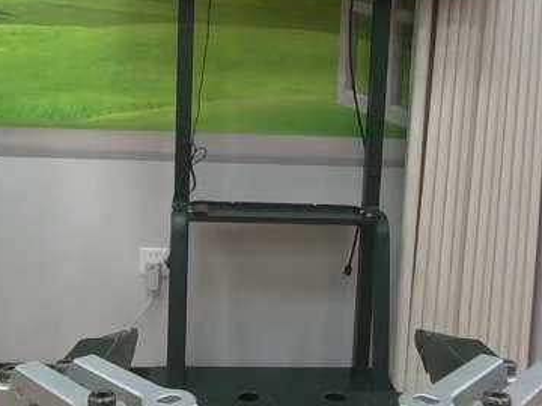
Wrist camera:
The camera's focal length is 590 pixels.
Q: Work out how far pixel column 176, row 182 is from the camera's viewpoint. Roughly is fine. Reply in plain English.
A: The camera is separated from pixel column 176, row 182 by 1.6 metres.
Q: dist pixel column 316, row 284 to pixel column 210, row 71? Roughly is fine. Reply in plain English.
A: Between pixel column 316, row 284 and pixel column 210, row 71, the distance is 0.7 metres.
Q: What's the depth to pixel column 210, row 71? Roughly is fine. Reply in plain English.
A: The range from the camera to pixel column 210, row 71 is 1.7 metres.
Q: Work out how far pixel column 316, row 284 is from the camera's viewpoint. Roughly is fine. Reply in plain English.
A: In this image, the depth of pixel column 316, row 284 is roughly 1.8 metres.
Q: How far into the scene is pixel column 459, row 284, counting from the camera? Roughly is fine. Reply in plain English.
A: From where the picture was taken, pixel column 459, row 284 is about 1.6 metres away.
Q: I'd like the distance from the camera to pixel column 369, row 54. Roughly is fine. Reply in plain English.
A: The depth of pixel column 369, row 54 is 1.7 metres.
